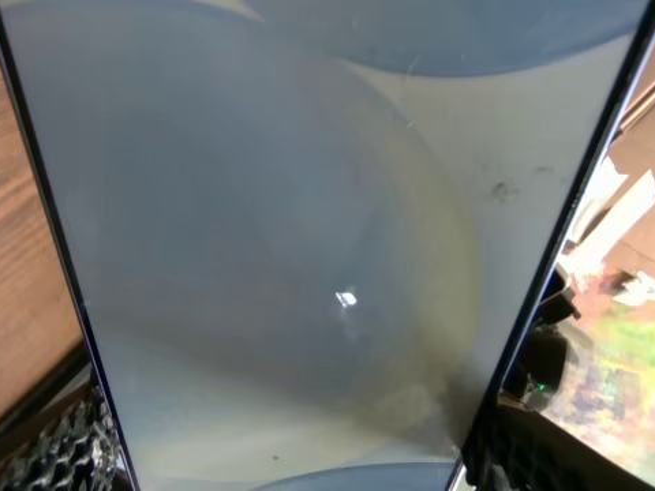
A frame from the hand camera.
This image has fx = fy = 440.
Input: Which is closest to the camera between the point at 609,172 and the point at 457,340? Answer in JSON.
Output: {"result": "point at 457,340"}
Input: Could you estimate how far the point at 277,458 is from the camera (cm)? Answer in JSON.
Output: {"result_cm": 9.4}
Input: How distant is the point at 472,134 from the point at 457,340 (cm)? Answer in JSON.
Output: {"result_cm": 3.6}
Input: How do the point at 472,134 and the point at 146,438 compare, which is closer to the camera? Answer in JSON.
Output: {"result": "point at 472,134"}
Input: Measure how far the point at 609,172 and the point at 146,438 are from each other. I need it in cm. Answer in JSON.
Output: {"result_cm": 96.1}
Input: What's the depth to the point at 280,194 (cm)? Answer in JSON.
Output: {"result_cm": 6.4}
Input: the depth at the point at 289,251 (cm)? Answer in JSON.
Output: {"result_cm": 6.9}
